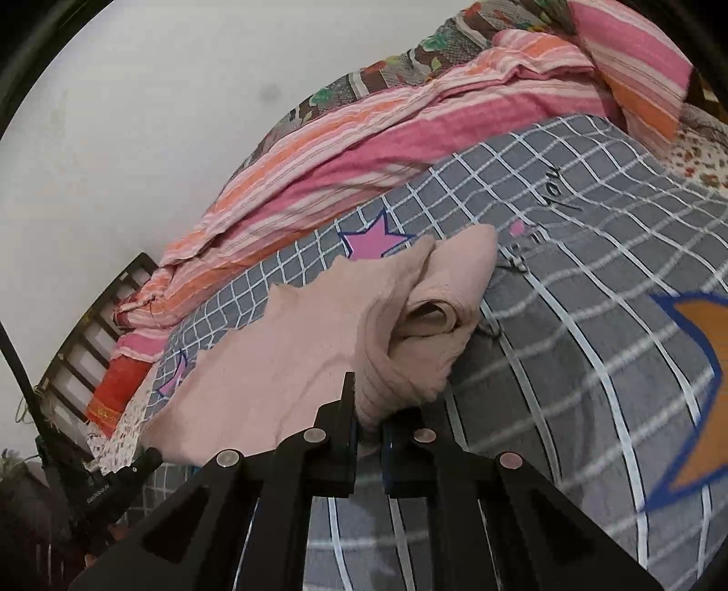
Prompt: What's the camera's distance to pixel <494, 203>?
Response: 27.8 cm

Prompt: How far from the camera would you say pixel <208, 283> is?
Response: 60.8 cm

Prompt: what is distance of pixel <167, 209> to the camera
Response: 85.5 cm

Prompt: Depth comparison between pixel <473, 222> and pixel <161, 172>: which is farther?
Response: pixel <161, 172>

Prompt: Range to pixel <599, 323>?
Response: 11.7 cm

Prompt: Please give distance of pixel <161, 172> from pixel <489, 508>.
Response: 120.1 cm

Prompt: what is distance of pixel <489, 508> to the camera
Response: 6.1 cm

